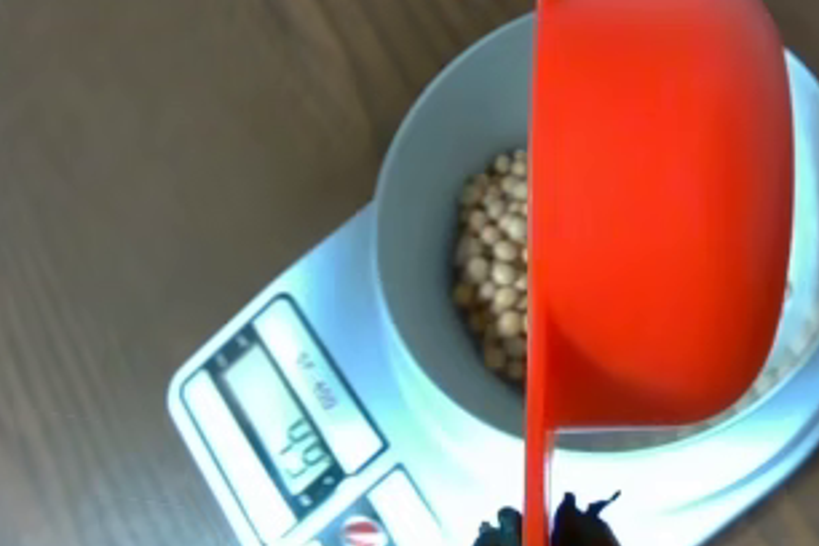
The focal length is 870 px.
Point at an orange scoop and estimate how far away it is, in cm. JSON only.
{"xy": [662, 202], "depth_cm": 8.9}
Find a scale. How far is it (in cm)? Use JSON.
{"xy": [357, 475], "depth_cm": 27.7}
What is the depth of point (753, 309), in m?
0.093
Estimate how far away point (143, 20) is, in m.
0.374
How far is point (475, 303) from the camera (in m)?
0.245
